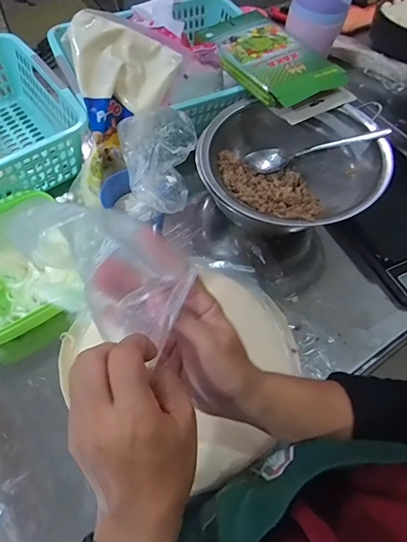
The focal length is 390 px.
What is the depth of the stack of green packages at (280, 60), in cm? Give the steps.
Edge pixels: (195, 37), (347, 81)
Real size parallel to the image plane ≈ 21.7 cm
Size in the image = √((347 - 195)² + (81 - 37)²) = 158 px
Distance from the camera = focal length · real size / size in the image = 390 · 21.7 / 158 = 53.6 cm
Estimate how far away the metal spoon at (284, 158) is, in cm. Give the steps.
Edge pixels: (243, 161), (391, 131)
Real size parallel to the image plane ≈ 19.1 cm
Size in the image = √((391 - 243)² + (161 - 131)²) = 151 px
Distance from the camera = focal length · real size / size in the image = 390 · 19.1 / 151 = 49.3 cm
